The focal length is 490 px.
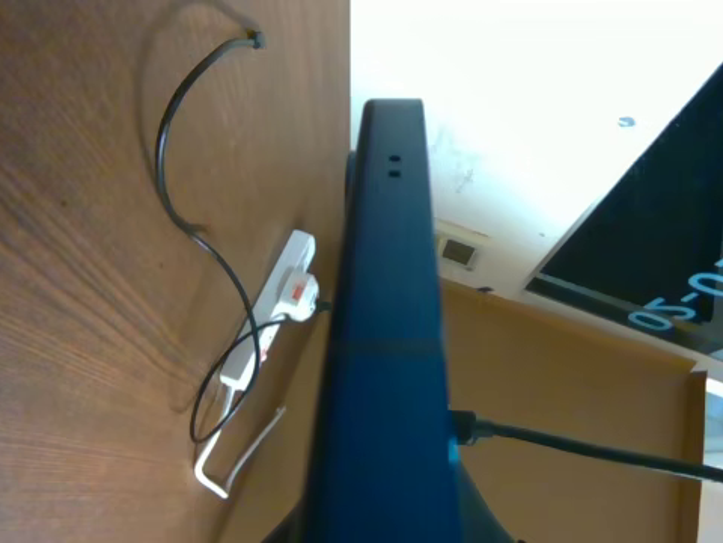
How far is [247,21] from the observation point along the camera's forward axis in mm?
358

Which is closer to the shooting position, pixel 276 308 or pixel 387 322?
pixel 387 322

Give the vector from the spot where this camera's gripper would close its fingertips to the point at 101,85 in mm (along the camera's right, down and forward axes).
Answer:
(-135, -125, 156)

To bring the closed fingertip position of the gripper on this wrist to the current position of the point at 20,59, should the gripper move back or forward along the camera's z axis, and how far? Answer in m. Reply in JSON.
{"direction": "forward", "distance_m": 0.112}

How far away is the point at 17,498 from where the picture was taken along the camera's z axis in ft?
0.992

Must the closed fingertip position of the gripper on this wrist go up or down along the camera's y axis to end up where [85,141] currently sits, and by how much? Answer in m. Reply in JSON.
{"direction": "up", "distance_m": 0.099}

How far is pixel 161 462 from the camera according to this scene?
19.29 inches

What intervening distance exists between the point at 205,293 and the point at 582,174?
48.7 centimetres

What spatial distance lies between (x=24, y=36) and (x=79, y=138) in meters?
0.053

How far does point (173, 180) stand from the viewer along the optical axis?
341 mm

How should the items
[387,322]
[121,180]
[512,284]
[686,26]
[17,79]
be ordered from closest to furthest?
[387,322], [17,79], [121,180], [686,26], [512,284]

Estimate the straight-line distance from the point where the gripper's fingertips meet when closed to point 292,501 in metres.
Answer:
0.866

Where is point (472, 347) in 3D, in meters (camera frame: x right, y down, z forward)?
(0.234, 0.160, 1.015)

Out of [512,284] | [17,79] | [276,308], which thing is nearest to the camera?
[17,79]

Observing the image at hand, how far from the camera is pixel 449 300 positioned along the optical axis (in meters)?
1.068

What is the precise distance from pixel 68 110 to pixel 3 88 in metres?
0.034

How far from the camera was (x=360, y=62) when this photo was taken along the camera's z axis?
0.606 metres

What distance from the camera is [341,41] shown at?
557 mm

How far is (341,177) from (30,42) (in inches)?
22.97

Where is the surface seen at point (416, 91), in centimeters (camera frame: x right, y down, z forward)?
(7.0, -22.7, 61.3)

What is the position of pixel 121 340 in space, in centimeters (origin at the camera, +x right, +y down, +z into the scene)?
(-16.2, 4.7, 34.7)

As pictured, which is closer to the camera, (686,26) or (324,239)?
(686,26)

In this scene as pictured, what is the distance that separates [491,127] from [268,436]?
0.662m

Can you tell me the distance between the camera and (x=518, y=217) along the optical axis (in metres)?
0.761

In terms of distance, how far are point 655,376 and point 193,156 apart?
1.031 meters

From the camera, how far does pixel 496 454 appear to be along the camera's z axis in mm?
885

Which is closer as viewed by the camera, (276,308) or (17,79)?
(17,79)
